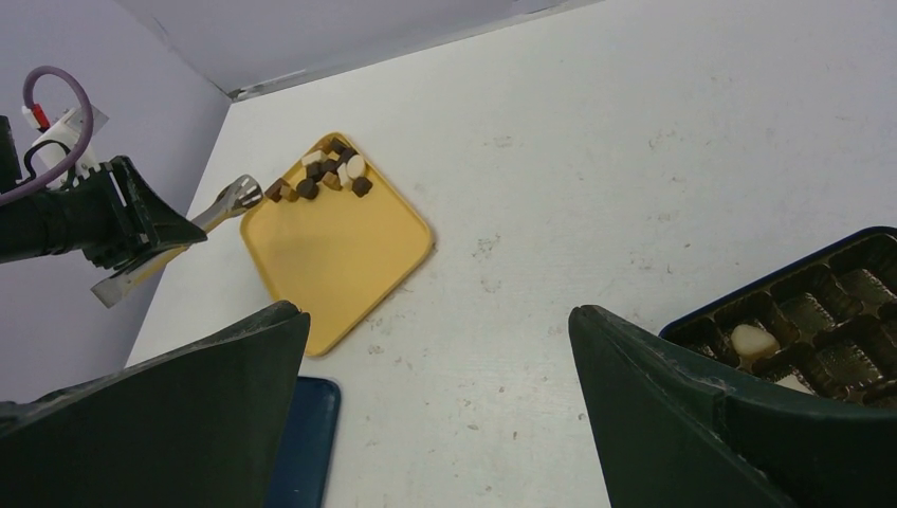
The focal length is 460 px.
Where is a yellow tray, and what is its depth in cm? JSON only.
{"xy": [337, 246], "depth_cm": 61.8}
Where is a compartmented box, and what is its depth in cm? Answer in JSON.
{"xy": [823, 304], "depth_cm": 35.3}
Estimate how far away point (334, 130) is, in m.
0.734
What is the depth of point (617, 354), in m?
0.112
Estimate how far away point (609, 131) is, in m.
0.513
